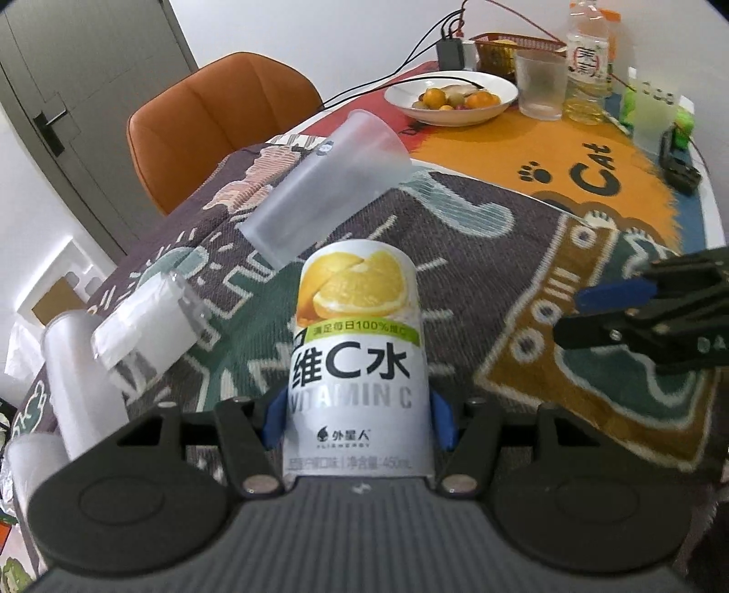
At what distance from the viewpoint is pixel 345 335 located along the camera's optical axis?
121 mm

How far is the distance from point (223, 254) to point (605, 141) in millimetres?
516

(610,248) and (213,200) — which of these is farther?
(213,200)

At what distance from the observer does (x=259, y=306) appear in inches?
10.75

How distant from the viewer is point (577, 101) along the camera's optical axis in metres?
0.36

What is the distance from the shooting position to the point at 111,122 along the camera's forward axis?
1.02 metres

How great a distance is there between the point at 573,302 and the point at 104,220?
5.544ft

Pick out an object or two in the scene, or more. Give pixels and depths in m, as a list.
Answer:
- woven mat (479, 283): 0.236 m
- frosted cup (328, 192): 0.278 m

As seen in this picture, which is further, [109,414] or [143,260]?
[143,260]

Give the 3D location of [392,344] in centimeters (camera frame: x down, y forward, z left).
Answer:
(1.5, 12.1, -1.1)

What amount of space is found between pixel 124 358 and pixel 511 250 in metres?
0.32

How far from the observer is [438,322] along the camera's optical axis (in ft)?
0.75

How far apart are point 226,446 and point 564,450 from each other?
0.264 feet

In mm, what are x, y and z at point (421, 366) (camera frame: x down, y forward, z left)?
(23, 123, -23)

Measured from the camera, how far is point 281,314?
0.855 ft

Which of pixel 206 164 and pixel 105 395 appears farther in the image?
pixel 206 164

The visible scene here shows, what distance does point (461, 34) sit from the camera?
452mm

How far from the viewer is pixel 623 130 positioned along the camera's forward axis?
0.34 m
